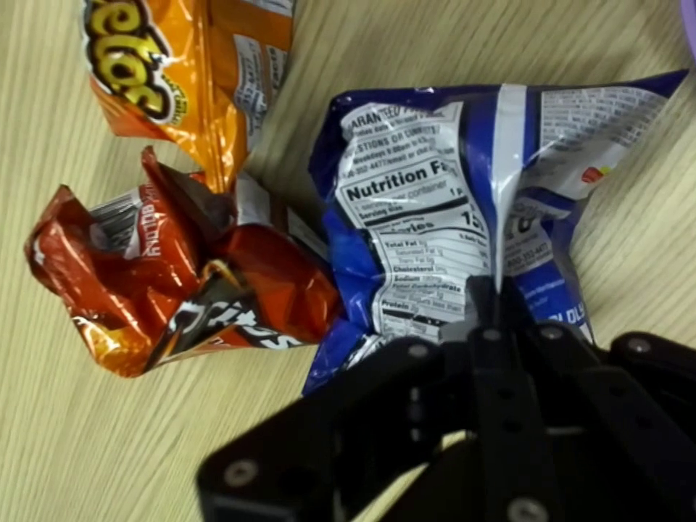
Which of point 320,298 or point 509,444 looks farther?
point 320,298

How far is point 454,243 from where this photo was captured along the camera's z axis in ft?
0.545

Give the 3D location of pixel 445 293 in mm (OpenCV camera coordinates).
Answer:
(33, 11, 176)

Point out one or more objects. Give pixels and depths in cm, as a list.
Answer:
- red bag (173, 283): 22.4 cm
- blue snack bag (420, 196): 16.2 cm
- orange bag (195, 80): 17.2 cm

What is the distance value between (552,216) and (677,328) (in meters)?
0.095

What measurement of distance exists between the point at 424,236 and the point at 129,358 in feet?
0.443

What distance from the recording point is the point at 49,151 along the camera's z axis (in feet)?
0.891

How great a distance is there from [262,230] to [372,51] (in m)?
0.082

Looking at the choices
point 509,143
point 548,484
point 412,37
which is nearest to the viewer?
point 548,484

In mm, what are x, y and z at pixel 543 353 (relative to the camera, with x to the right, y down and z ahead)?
(43, 20, 114)

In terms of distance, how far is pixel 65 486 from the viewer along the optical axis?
39.0 cm

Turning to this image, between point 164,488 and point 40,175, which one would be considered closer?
point 40,175

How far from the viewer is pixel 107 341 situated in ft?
0.755

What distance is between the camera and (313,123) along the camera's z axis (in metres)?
0.223

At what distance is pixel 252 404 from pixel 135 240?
0.403 feet

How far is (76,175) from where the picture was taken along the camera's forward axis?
0.273m

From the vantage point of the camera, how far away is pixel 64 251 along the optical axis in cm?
20.8

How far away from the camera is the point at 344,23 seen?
0.665ft
